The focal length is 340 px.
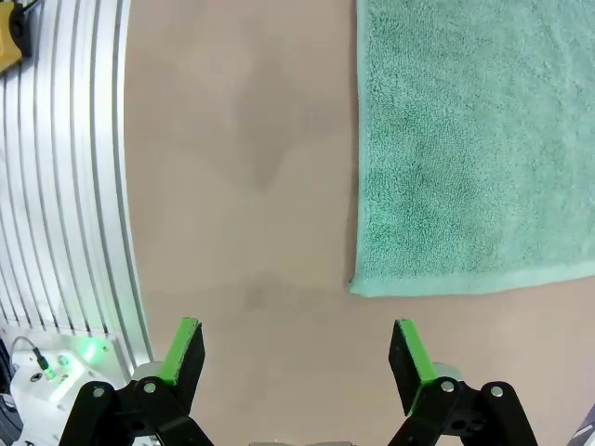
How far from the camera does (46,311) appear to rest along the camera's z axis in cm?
37.1

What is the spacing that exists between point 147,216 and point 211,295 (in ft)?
0.22

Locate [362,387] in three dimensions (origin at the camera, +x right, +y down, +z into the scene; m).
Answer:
(0.052, 0.131, 0.254)

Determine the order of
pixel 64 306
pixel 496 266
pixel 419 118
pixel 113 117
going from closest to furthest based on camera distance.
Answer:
1. pixel 419 118
2. pixel 496 266
3. pixel 113 117
4. pixel 64 306

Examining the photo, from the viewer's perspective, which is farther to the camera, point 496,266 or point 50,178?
point 50,178

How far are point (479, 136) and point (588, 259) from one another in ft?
0.61

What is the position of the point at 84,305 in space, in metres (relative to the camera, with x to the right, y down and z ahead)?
(-0.282, 0.099, 0.371)

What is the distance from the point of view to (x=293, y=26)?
17.4 centimetres

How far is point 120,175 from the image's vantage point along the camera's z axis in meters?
0.33

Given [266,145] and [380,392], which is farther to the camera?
[380,392]

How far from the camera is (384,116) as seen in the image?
0.628 feet

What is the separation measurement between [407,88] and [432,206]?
79mm

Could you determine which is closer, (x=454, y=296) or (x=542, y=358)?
(x=454, y=296)

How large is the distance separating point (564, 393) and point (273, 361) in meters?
0.38

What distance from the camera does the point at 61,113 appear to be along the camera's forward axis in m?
0.30

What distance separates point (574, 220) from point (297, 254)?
0.24 meters

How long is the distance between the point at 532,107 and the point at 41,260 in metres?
0.55

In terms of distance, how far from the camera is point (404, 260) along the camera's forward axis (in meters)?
0.22

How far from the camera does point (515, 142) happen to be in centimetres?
20.0

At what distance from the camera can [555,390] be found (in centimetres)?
28.8

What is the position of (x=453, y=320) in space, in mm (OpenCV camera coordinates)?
(121, 71, 239)

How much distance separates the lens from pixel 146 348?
0.39 m

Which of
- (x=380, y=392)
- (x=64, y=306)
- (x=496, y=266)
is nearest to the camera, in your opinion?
(x=496, y=266)
